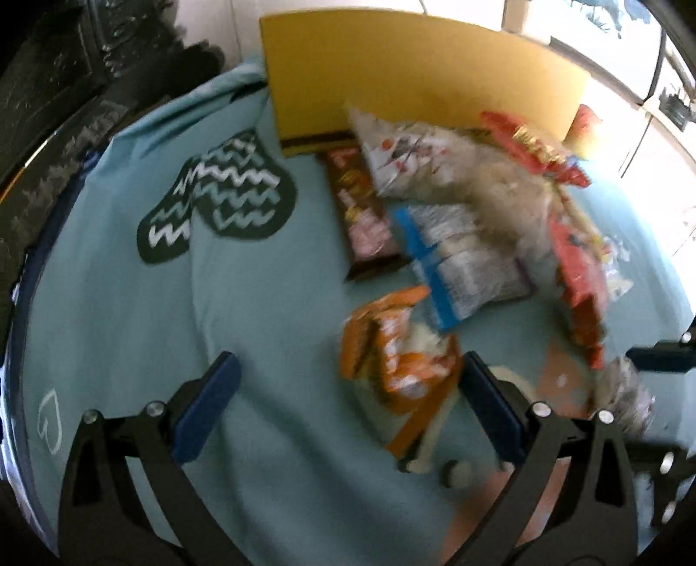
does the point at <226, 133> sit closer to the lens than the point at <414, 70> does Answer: no
